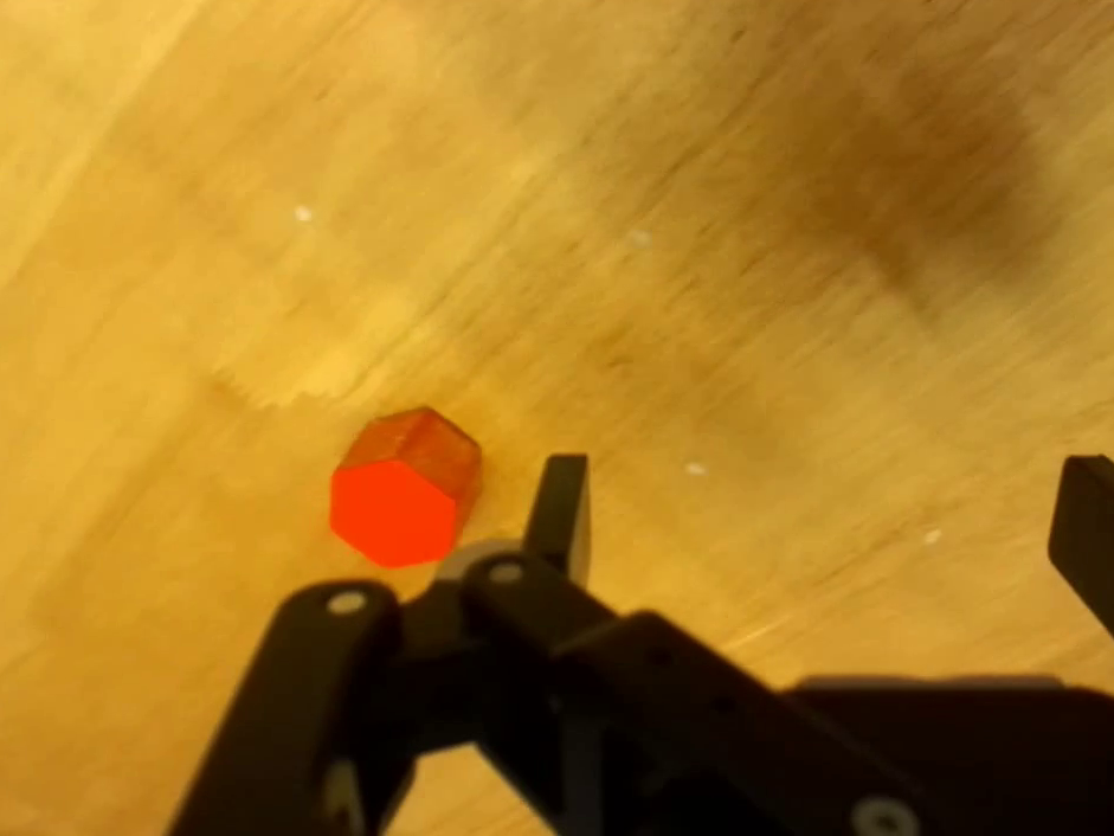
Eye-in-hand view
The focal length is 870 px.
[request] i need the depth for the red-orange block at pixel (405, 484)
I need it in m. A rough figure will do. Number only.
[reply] 0.24
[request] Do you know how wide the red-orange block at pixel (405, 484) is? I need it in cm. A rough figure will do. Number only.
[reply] 4
